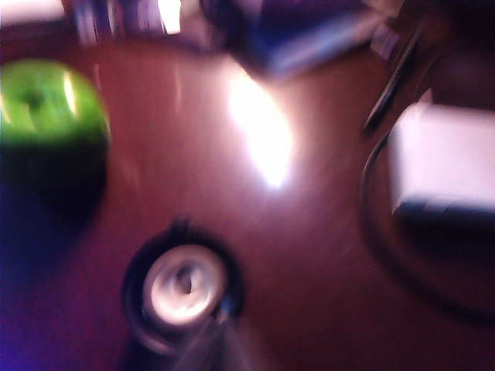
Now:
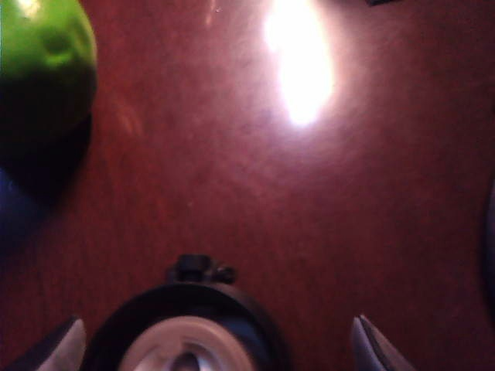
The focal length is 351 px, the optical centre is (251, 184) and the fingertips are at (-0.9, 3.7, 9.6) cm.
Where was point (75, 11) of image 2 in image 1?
[96, 108]
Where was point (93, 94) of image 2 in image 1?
[105, 157]
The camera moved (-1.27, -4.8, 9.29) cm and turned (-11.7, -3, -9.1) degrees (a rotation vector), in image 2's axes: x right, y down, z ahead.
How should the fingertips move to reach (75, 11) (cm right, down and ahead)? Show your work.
In image 1: (96, 108)
Lens distortion: small
With the camera's turn undone = (96, 108) rotated by (11.7, 3, 9.1) degrees = (127, 7)
Shift in x = 127 - 75 = 52 px
Pixels from centre = 127 - 251 = -124 px
Depth = (focal length * move right - pixels from centre * move ahead) / shift = (351 * (-1.27) - (-124) * 9.29) / 52 = (-445.77 - (-1151.96)) / 52 = 706.19 / 52 = 13.6 cm
Right of the camera = (x - centre x) * depth / focal length = (75 - 251) * 13.6 / 351 = -6.8 cm
Down from the camera = (y - centre y) * depth / focal length = (11 - 184) * 13.6 / 351 = -6.7 cm
Offset = (right, down, depth) - fingertips = (-6.8, -6.7, 13.6) - (-0.9, 3.7, 9.6) = (-5.9, -10.4, 4.0) cm
If I closed now, would that point be between the fingertips? no
